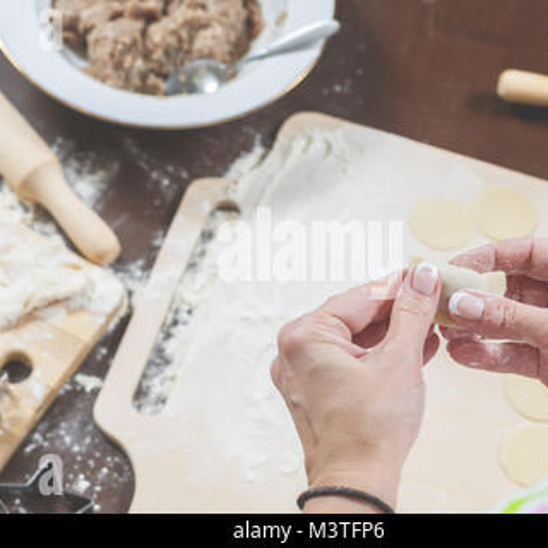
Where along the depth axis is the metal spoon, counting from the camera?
39.5 inches
